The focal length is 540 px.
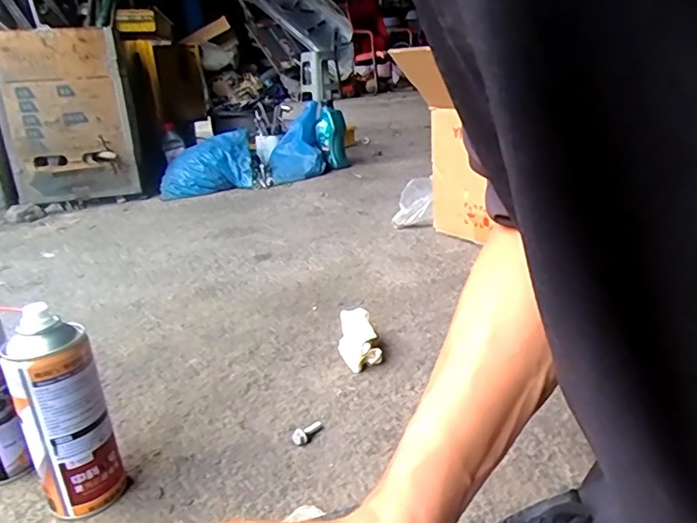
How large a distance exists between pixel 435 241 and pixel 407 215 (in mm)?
117

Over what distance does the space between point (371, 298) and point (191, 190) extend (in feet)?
3.177

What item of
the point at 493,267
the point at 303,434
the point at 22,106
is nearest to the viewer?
the point at 493,267

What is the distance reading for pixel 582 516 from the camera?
0.308m

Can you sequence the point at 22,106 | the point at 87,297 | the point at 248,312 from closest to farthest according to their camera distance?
the point at 248,312 < the point at 87,297 < the point at 22,106

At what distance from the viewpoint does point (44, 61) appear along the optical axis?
1446 mm

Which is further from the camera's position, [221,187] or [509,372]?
[221,187]

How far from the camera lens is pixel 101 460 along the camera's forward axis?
46.5 centimetres

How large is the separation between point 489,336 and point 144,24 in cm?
193.3

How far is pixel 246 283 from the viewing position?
37.74 inches

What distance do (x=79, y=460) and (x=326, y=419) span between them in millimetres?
233

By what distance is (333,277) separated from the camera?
0.945 meters

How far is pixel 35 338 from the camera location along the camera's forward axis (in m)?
0.428

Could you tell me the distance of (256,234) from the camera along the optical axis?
1.236 meters

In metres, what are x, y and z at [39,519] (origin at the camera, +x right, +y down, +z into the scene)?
(-0.270, 0.226, 0.472)

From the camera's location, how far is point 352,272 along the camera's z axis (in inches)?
37.63

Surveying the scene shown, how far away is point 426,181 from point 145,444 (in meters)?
0.913

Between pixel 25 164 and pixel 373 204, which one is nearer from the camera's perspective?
pixel 373 204

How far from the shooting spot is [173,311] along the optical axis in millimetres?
869

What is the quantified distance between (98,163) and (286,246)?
2.535ft

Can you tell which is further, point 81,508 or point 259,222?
point 259,222

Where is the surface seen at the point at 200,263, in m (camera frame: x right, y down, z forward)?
(-0.300, 0.004, 1.088)

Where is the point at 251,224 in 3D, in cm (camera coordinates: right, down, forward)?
(-23.5, -8.9, 130.4)
